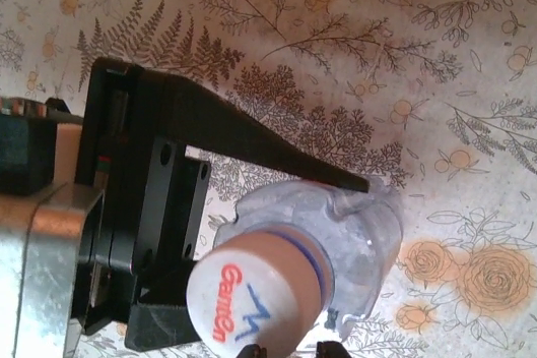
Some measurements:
Jaw opening for the white cap at (254, 289)? Measure in millimetres. Answer in JSON. -> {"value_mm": 37}
What's the depth to the bottle at (292, 272)? Measure in millimetres. Answer in JSON. -> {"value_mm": 104}
